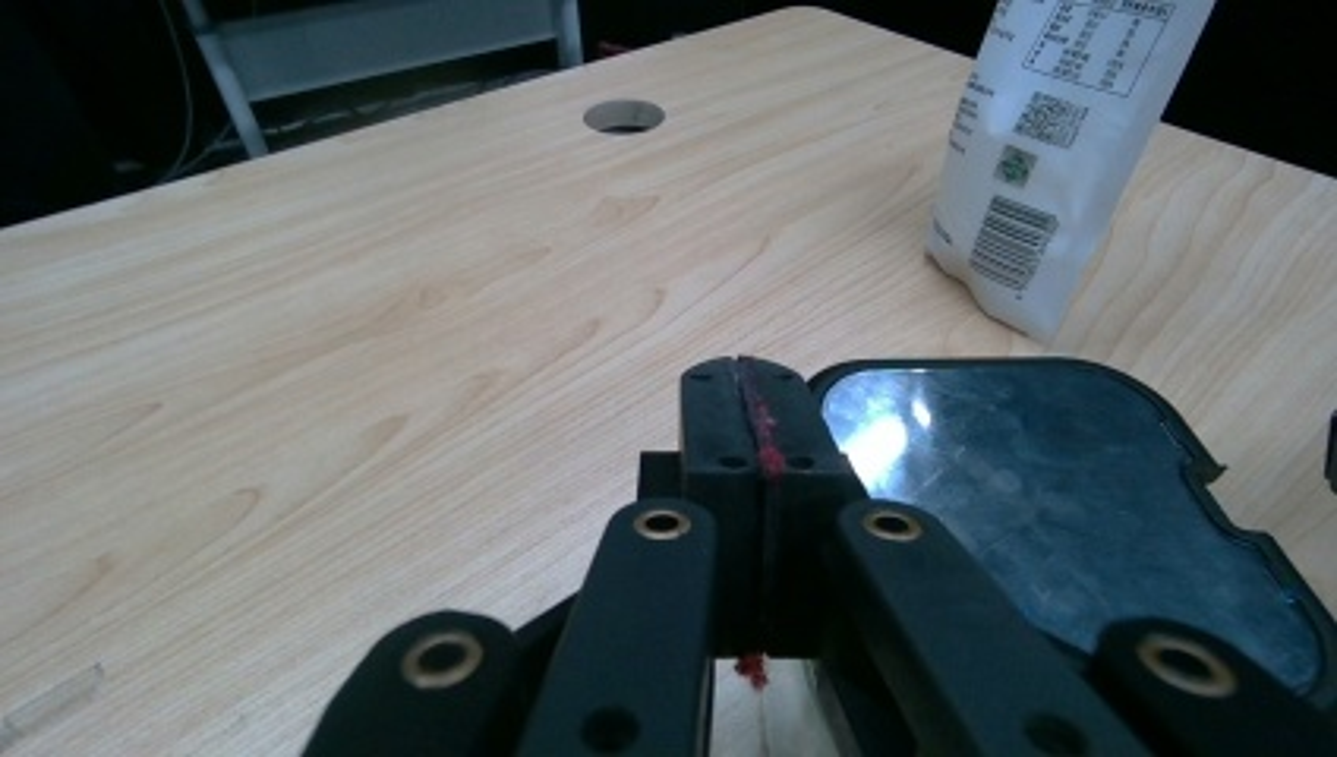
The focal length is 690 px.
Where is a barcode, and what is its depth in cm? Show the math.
Pixel: (1020, 228)
Edge pixels: (997, 282), (1027, 206)
Apparent size = √((1027 − 997)² + (282 − 206)²) = 82 px
Real size ≈ 3.1 cm
Distance = focal length × real size / apparent size = 690 × 3.1 / 82 = 26.1 cm
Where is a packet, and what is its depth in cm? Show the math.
Pixel: (1080, 64)
Edge pixels: (961, 93), (1130, 172)
Apparent size = √((1130 − 961)² + (172 − 93)²) = 187 px
Real size ≈ 6.6 cm
Distance = focal length × real size / apparent size = 690 × 6.6 / 187 = 24.4 cm
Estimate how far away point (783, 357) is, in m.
0.265
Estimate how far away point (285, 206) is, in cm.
34.4
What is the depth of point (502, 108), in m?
0.426
